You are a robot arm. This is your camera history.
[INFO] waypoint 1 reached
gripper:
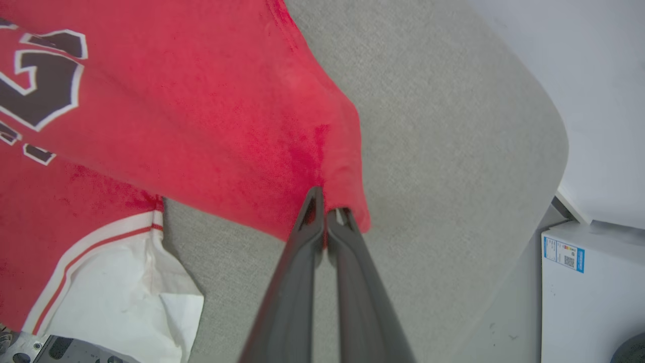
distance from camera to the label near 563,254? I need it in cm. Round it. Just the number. 69
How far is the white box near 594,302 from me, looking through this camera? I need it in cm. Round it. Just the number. 63
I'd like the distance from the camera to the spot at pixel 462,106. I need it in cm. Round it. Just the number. 26
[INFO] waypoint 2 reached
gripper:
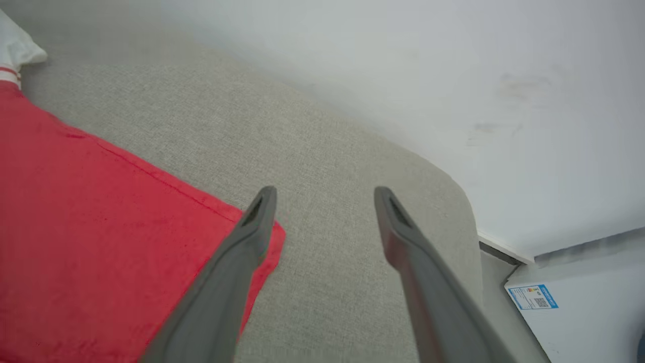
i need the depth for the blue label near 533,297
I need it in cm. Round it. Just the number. 71
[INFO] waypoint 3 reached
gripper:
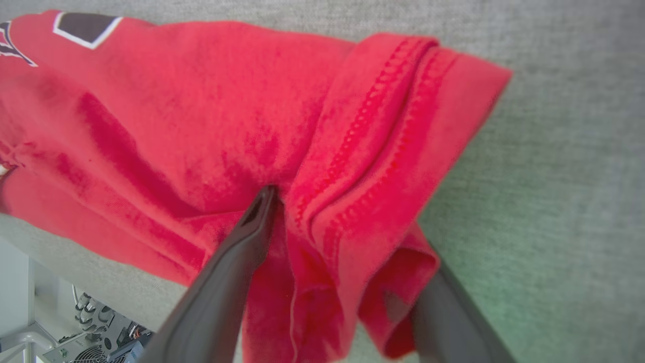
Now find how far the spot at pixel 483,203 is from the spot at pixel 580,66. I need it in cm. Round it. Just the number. 4
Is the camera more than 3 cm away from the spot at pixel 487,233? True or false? true
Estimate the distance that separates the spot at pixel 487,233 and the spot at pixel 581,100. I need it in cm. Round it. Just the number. 4
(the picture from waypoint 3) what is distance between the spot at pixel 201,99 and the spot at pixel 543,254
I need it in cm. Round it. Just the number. 12
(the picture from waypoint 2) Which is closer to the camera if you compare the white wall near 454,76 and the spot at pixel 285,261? spot at pixel 285,261
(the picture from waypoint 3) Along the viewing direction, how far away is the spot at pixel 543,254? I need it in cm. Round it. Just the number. 7
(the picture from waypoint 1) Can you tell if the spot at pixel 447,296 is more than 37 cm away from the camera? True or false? false
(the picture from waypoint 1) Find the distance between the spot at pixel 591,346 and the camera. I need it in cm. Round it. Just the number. 65
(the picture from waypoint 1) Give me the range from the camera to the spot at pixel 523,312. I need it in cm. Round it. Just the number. 81
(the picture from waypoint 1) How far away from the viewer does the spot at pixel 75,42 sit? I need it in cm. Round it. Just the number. 17
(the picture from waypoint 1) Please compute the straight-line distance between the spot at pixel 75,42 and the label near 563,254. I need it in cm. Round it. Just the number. 108
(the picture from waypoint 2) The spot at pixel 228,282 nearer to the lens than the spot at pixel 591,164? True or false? true
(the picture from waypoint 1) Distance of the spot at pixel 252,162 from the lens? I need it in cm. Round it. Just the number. 20
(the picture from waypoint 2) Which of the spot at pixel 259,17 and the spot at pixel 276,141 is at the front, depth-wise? spot at pixel 276,141
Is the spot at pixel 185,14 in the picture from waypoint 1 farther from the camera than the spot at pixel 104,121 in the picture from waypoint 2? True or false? false
